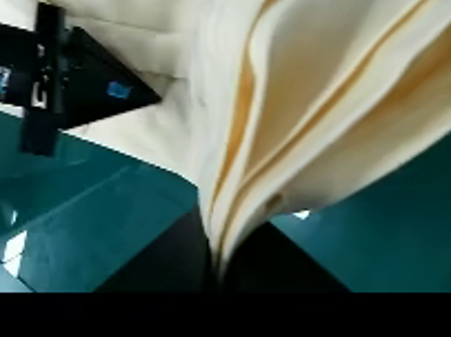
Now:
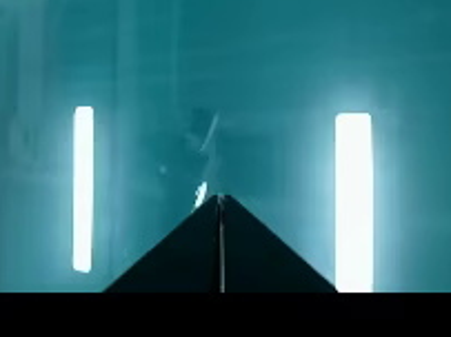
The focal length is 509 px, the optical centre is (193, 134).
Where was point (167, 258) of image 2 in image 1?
on the gripper
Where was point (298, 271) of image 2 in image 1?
on the gripper
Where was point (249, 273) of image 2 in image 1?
on the gripper
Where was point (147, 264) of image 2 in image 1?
on the gripper
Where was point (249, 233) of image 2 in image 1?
on the gripper
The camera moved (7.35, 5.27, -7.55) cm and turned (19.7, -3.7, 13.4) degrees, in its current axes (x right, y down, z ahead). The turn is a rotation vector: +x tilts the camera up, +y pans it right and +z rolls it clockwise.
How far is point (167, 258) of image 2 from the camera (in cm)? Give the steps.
In image 1: it moves with the camera, so can't triangulate
Depth by eye ~ 11.9 cm
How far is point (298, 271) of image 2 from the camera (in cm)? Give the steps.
In image 1: it moves with the camera, so can't triangulate
Depth by eye ~ 11.5 cm
